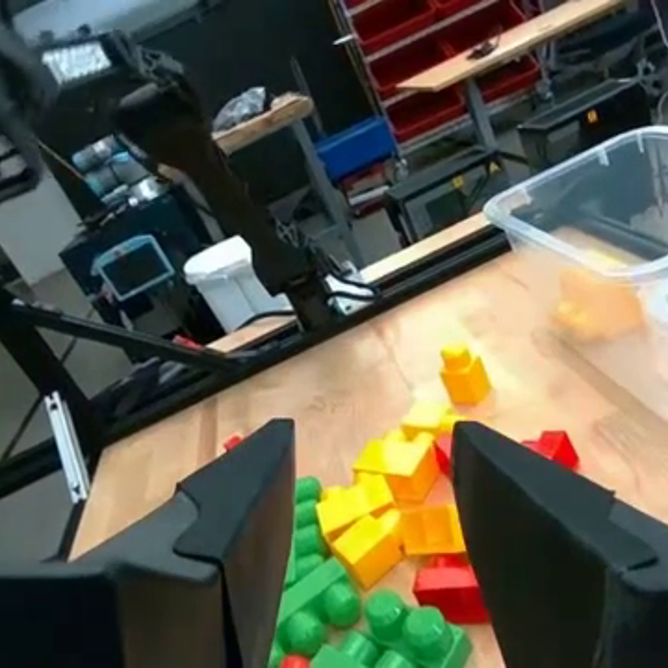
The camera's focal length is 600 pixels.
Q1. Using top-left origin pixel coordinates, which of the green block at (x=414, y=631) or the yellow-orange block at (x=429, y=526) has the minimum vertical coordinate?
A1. The yellow-orange block.

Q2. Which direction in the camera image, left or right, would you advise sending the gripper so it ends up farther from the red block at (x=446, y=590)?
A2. Left.

